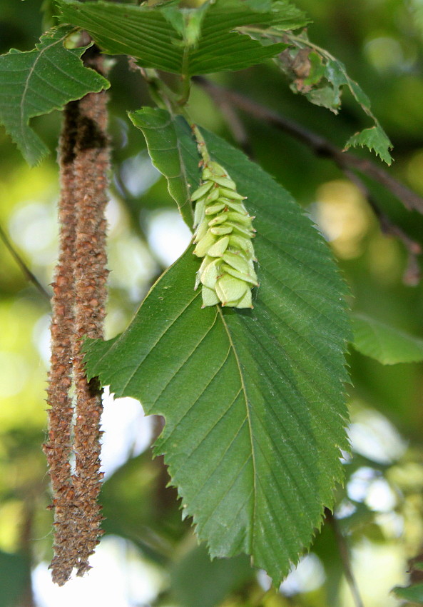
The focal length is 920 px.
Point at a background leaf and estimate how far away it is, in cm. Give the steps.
Location: (246, 380)
Opposite edges: (232, 148), (257, 565)
Apparent span = √((257 − 232)² + (565 − 148)²) = 418 px
Real span ≈ 8.7 cm
Distance = focal length × real span ÷ apparent span = 920 × 8.7 ÷ 418 = 19.1 cm
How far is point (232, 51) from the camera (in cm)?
18.4
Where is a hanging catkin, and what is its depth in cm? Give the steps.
Location: (73, 327)
Opposite edges: (60, 584), (86, 53)
Apparent span = √((86 − 60)² + (584 − 53)²) = 532 px
Real span ≈ 10.6 cm
Distance = focal length × real span ÷ apparent span = 920 × 10.6 ÷ 532 = 18.3 cm
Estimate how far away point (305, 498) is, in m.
0.190
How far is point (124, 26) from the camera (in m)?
0.174
